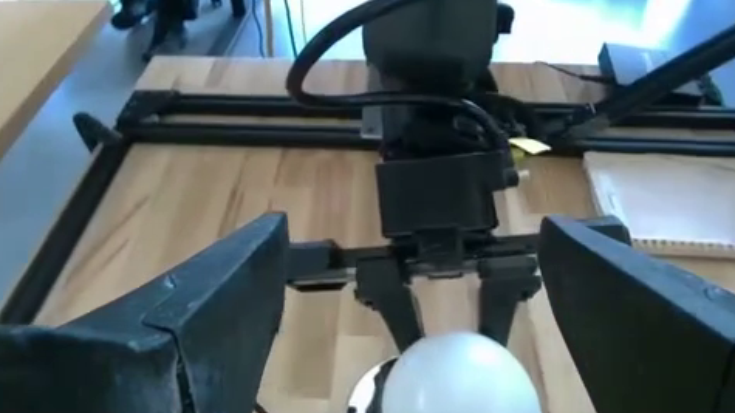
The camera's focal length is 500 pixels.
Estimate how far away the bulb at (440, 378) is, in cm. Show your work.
Physical size ≈ 5.3 cm
Edges: (387, 378), (528, 378)
Apparent size = 528 - 387 = 141 px
Distance = focal length × physical size / apparent size = 500 × 5.3 / 141 = 18.8 cm
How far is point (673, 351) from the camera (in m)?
0.065
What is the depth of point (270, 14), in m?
2.192
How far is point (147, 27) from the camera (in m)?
2.298
